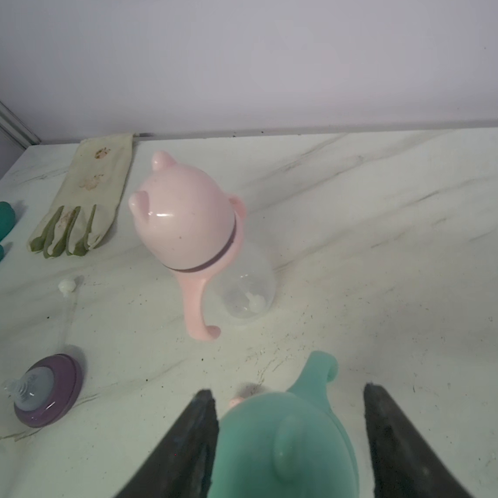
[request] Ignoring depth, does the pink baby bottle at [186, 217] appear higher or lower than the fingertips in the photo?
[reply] Higher.
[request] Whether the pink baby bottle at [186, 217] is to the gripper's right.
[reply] No.
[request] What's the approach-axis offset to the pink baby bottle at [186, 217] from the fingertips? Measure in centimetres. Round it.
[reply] 11
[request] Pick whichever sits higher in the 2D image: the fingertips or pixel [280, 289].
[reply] Pixel [280, 289].
